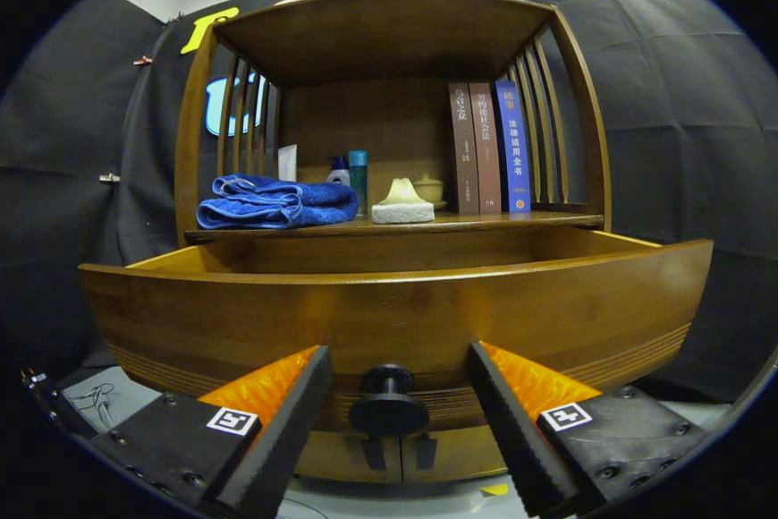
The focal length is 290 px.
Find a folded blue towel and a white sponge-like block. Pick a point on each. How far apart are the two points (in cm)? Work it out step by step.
Folded blue towel: at (271, 202), depth ≈ 31.6 cm
White sponge-like block: at (402, 216), depth ≈ 32.4 cm
Difference in the image plane ≈ 15.3 cm
Depth difference = 32.4 - 31.6 = 0.8 cm
Distance = √(difference in the image plane² + depth difference²) = √(15.3² + 0.8²) = 15.3 cm
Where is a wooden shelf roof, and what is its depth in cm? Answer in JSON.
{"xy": [384, 33], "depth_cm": 40.5}
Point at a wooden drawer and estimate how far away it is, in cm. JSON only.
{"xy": [393, 306], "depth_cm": 13.8}
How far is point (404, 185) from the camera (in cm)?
34.8
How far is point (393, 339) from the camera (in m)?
0.139
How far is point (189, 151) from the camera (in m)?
0.304
